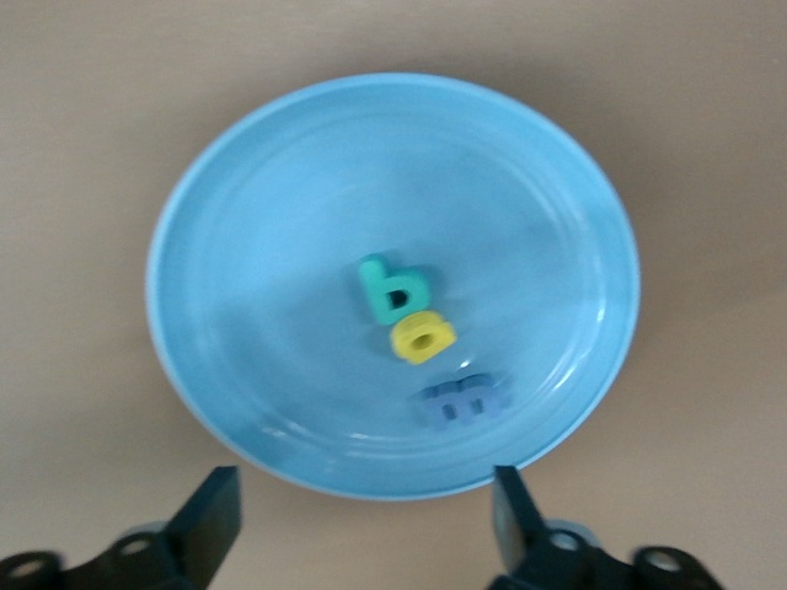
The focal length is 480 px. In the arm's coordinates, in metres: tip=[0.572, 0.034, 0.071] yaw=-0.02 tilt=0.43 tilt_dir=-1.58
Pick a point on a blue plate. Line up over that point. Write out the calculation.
Blue plate: at (435, 175)
Spot straight below the gripper: (373, 366)
Gap right in the image: about 0.028 m
Gap up in the image: about 0.088 m
Image right, in the arm's axes = (cos(yaw), sin(yaw)) = (cos(-0.02), sin(-0.02)) = (1.000, -0.020)
Image up, in the arm's axes = (-sin(yaw), cos(yaw)) = (0.020, 1.000)
Move = gap right * image right + gap up * image up = 0.028 * (1.000, -0.020) + 0.088 * (0.020, 1.000) = (0.030, 0.087) m
Goal = tip + move = (0.572, 0.034) + (0.030, 0.087) = (0.602, 0.121) m
Length of the move = sqrt(0.030^2 + 0.087^2) = 0.092 m
Lined up already (within 0.02 m)? 0.092 >= 0.02, so no
